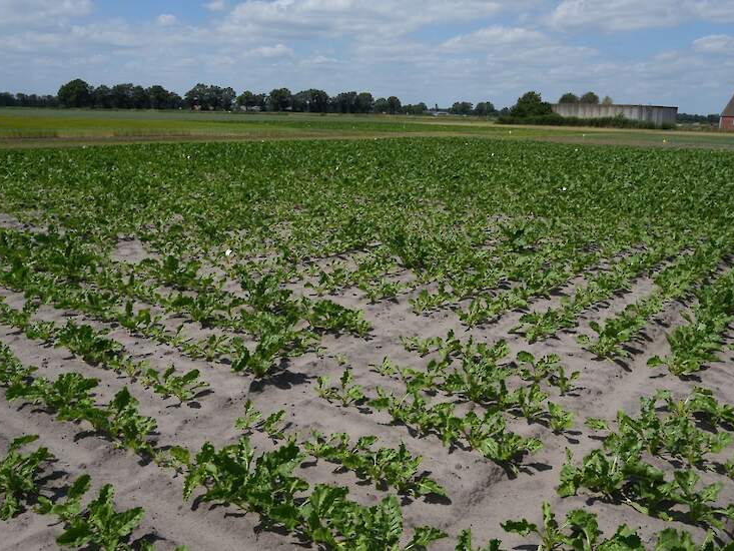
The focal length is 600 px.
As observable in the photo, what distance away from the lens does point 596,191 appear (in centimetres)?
1865

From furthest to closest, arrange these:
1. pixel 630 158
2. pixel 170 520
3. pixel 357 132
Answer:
pixel 357 132
pixel 630 158
pixel 170 520

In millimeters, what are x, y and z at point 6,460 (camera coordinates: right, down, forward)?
(-2487, 1276, 4239)

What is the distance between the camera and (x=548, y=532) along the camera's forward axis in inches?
143

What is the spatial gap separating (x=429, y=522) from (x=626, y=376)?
3.24 m

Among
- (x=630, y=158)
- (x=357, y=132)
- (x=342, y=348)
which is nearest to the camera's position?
(x=342, y=348)

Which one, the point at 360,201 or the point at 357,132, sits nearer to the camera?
the point at 360,201

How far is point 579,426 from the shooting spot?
516 cm

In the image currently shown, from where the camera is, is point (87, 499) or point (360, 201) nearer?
point (87, 499)

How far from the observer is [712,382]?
237 inches

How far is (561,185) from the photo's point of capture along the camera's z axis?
1981cm

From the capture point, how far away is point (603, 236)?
483 inches

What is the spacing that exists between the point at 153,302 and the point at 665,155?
3677 centimetres

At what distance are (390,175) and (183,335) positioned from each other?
1584cm

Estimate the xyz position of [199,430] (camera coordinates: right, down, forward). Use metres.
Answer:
(-1.38, 1.28, 5.04)

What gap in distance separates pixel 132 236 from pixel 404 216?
587cm

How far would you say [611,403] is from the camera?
5595mm

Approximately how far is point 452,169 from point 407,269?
15.4 metres

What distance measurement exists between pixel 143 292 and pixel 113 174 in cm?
1268

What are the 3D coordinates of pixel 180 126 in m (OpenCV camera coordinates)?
(-18.01, -14.41, 58.99)

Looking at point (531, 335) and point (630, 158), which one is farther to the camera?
point (630, 158)

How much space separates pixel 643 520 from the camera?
156 inches

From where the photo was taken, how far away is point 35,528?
3864 millimetres
